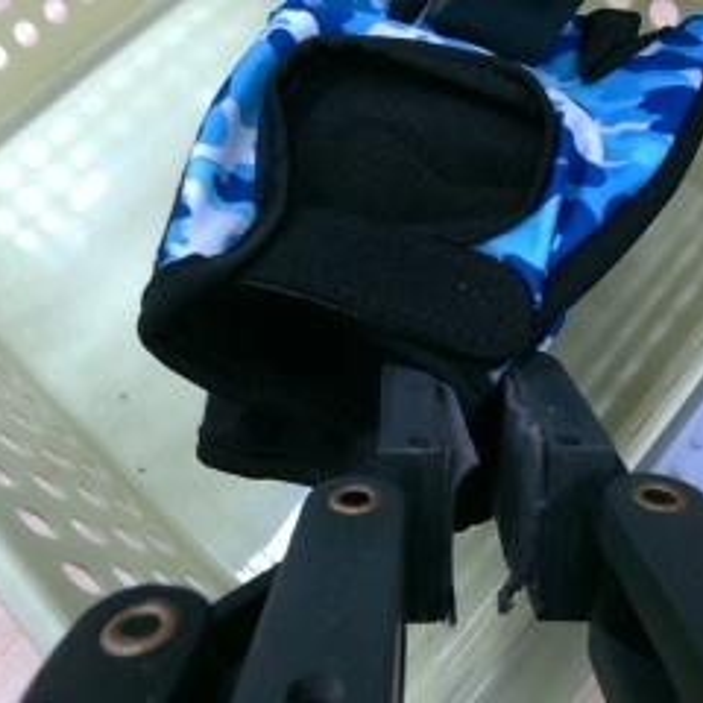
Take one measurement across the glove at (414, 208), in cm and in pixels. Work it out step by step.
Actual span ≈ 6.0 cm
Edge pixels: (229, 81), (565, 312)
Span in the image = √((565 - 229)² + (312 - 81)²) = 408 px
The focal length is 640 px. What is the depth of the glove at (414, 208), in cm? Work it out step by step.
Distance = focal length · actual span / span in the image = 640 · 6.0 / 408 = 9.4 cm
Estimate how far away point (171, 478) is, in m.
0.20
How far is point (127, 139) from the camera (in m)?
0.25
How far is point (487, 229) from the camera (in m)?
0.09
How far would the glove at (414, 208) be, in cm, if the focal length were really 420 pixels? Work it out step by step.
Distance = focal length · actual span / span in the image = 420 · 6.0 / 408 = 6.2 cm
